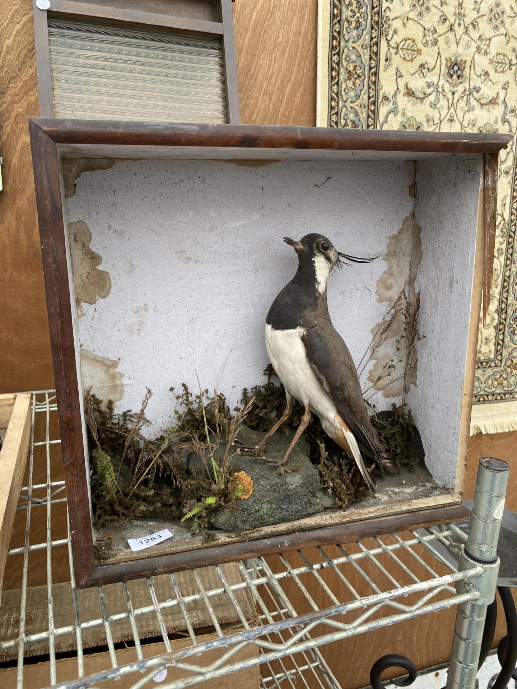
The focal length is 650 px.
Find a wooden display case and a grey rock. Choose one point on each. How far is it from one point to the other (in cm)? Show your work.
Wooden display case: pixel (229, 277), depth: about 67.4 cm
Grey rock: pixel (271, 485), depth: about 59.9 cm
Gap across the image: about 20.2 cm
Depth gap = 67.4 - 59.9 = 7.5 cm
Distance = sqrt(gap across the image^2 + depth gap^2) = sqrt(20.2^2 + 7.5^2) = 21.5 cm
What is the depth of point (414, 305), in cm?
70.1
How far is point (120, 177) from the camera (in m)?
0.62
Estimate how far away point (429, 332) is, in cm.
67.5
